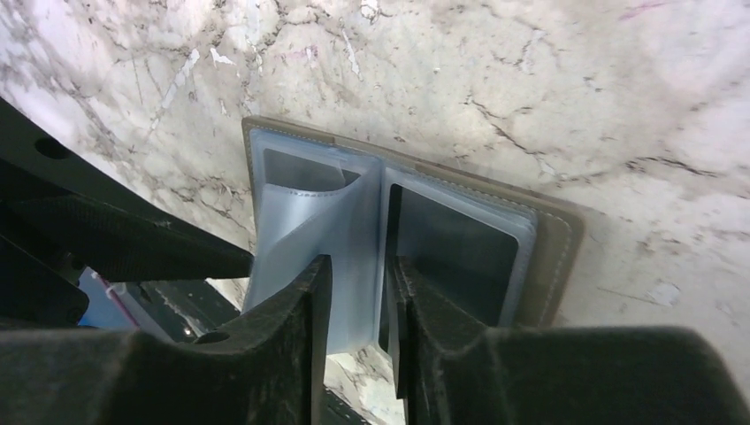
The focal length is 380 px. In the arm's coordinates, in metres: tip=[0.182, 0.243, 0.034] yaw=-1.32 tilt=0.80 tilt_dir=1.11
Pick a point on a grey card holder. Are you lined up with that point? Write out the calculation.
Grey card holder: at (355, 203)
Where the gripper would land if it went straight down: (380, 249)
Error right in the image ≈ -0.005 m
Error up in the image ≈ 0.023 m
Image right, in the arm's axes = (cos(yaw), sin(yaw)) = (cos(-1.32), sin(-1.32)) = (0.248, -0.969)
Image up, in the arm's axes = (-sin(yaw), cos(yaw)) = (0.969, 0.248)
Move = error right · image right + error up · image up = -0.005 · (0.248, -0.969) + 0.023 · (0.969, 0.248) = (0.021, 0.011) m
Target = tip + move = (0.182, 0.243) + (0.021, 0.011) = (0.203, 0.254) m
Distance to move = √(0.021² + 0.011²) = 0.024 m
Lined up (within 0.02 m)? 0.024 ≥ 0.02, so no
